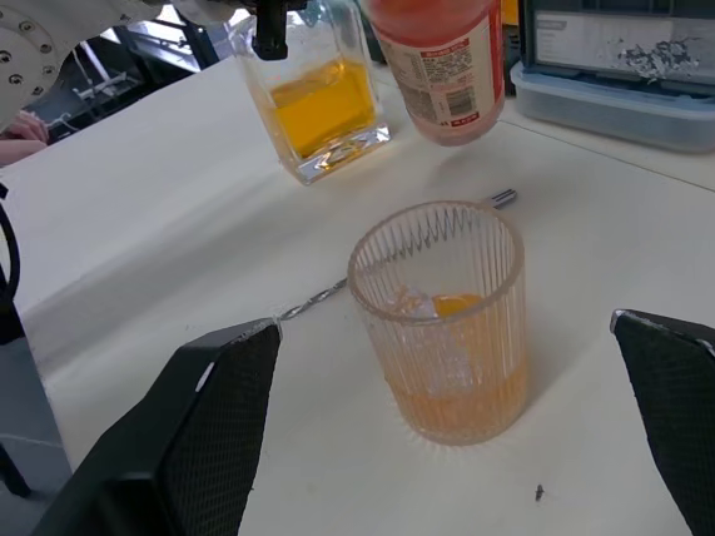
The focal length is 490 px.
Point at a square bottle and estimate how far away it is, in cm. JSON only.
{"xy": [313, 100], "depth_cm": 37.2}
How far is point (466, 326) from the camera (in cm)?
16.9
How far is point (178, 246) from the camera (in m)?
0.38
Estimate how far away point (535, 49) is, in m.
0.38
